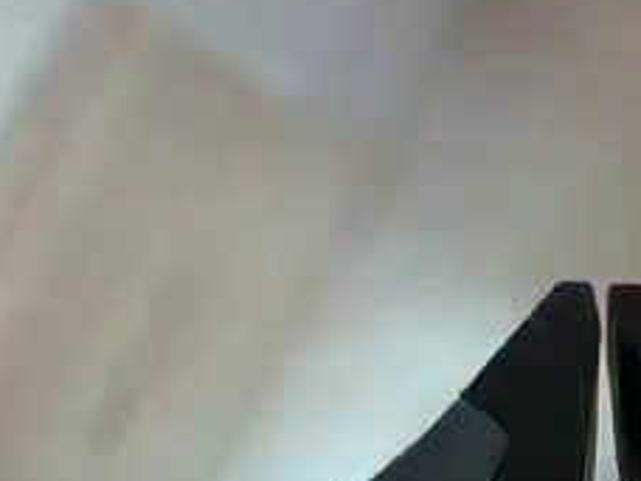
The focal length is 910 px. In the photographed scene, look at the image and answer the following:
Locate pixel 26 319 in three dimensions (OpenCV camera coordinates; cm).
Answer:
(-5.1, 1.3, 17.8)

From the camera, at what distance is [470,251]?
0.155m

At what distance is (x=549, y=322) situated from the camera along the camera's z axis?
0.293 feet

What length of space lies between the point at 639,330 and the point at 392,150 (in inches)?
2.98

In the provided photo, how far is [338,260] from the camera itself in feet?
0.529

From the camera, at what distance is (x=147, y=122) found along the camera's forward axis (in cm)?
16.5

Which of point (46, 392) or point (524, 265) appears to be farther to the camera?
point (46, 392)

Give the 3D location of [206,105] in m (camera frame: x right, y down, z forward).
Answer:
(-0.019, -0.023, 0.162)

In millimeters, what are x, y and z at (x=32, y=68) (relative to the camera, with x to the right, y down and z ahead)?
(-48, -30, 168)

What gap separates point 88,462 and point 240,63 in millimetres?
78

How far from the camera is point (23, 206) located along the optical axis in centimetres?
17.4

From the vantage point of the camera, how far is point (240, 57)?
15.9 centimetres

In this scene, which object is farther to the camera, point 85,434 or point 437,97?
point 85,434

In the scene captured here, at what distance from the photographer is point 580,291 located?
97 mm

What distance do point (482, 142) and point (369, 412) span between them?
0.051 metres

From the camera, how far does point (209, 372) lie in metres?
0.172

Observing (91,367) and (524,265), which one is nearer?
(524,265)

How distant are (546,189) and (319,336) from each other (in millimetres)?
47

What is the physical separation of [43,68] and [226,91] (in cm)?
3.2

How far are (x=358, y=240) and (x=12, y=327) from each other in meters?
0.065

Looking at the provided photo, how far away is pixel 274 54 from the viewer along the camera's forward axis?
157 millimetres
